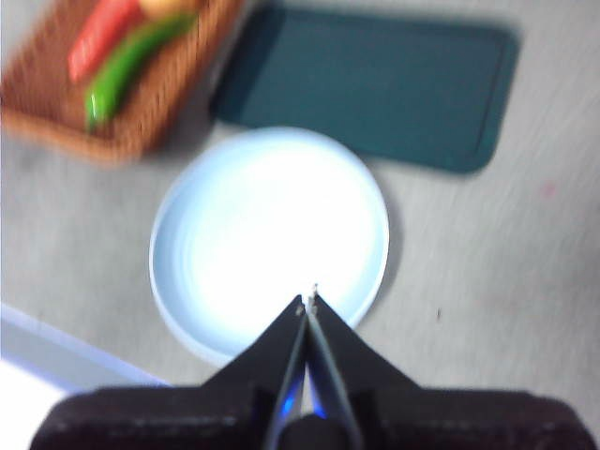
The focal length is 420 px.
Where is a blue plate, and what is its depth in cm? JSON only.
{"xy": [273, 235], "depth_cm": 36.3}
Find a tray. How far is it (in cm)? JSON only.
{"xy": [375, 84], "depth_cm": 39.0}
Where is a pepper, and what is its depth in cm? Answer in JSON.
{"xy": [127, 66], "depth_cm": 41.3}
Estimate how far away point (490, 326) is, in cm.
30.9
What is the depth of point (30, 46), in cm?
42.2
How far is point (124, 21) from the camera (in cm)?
44.2
